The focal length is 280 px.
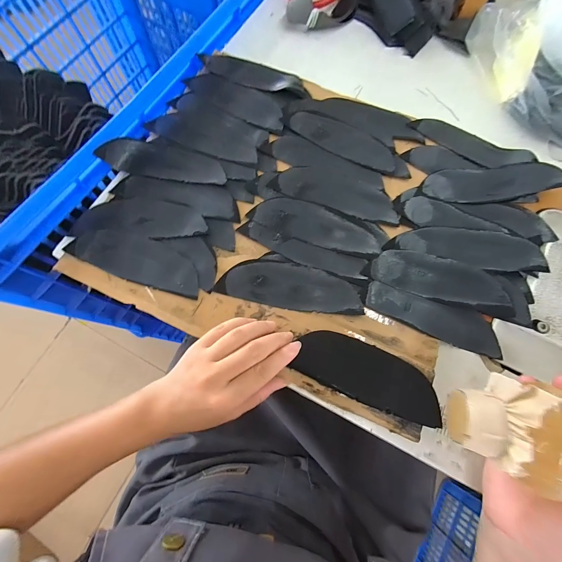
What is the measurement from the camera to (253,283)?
0.29 m

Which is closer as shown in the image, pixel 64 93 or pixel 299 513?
pixel 299 513

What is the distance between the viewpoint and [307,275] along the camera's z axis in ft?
0.95

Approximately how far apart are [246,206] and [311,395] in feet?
0.69

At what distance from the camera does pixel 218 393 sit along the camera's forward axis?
21.8 centimetres

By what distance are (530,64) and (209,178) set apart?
419 millimetres

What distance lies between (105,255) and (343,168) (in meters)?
0.28

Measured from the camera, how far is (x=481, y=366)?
0.898 ft

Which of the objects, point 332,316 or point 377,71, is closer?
point 332,316

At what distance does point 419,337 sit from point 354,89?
0.33 m

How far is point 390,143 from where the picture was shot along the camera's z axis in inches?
13.29

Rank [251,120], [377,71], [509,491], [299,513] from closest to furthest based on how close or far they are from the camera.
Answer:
[509,491], [299,513], [251,120], [377,71]

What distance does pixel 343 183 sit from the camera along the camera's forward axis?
1.051 feet

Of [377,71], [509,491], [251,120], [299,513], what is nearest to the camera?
[509,491]

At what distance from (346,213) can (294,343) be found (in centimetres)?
15.7

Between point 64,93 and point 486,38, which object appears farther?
point 64,93

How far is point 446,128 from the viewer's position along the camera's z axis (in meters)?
0.35

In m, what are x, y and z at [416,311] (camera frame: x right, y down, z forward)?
(0.138, 0.032, 0.281)

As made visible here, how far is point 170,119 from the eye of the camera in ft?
1.14

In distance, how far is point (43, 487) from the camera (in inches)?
8.90

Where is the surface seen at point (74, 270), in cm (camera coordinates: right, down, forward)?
(-21.5, -1.1, 28.7)

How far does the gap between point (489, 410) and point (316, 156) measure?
29.1cm

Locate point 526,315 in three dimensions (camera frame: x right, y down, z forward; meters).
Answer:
(0.242, 0.034, 0.272)
